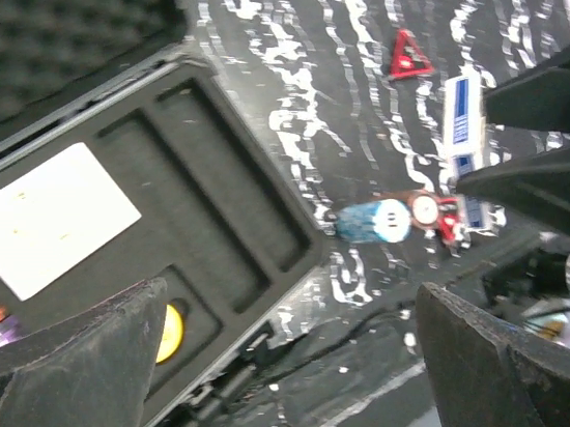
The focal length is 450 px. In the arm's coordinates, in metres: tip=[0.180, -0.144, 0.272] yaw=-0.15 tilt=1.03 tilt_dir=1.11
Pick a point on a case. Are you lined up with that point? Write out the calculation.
Case: at (21, 69)
Spot straight below the gripper: (151, 275)
Gap right in the image ≈ -0.097 m
Gap up in the image ≈ 0.135 m
Image right, in the arm's axes = (cos(yaw), sin(yaw)) = (cos(-0.15), sin(-0.15)) = (0.989, -0.149)
Image up, in the arm's axes = (-sin(yaw), cos(yaw)) = (0.149, 0.989)
Move = gap right × image right + gap up × image up = -0.097 × (0.989, -0.149) + 0.135 × (0.149, 0.989) = (-0.076, 0.148) m
Goal = tip + move = (0.180, -0.144) + (-0.076, 0.148) = (0.104, 0.004) m
Distance to move = √((-0.076)² + 0.148²) = 0.166 m
Lined up (within 0.02 m)? 0.166 ≥ 0.02, so no
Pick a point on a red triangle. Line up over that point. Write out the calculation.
Red triangle: at (411, 64)
Spot straight below the gripper: (151, 275)
Gap right in the image ≈ 0.279 m
Gap up in the image ≈ 0.240 m
Image right, in the arm's axes = (cos(yaw), sin(yaw)) = (cos(-0.15), sin(-0.15)) = (0.989, -0.149)
Image up, in the arm's axes = (-sin(yaw), cos(yaw)) = (0.149, 0.989)
Move = gap right × image right + gap up × image up = 0.279 × (0.989, -0.149) + 0.240 × (0.149, 0.989) = (0.312, 0.196) m
Goal = tip + move = (0.180, -0.144) + (0.312, 0.196) = (0.492, 0.052) m
Distance to move = √(0.312² + 0.196²) = 0.368 m
Already lined up (within 0.02 m)? 0.368 ≥ 0.02, so no
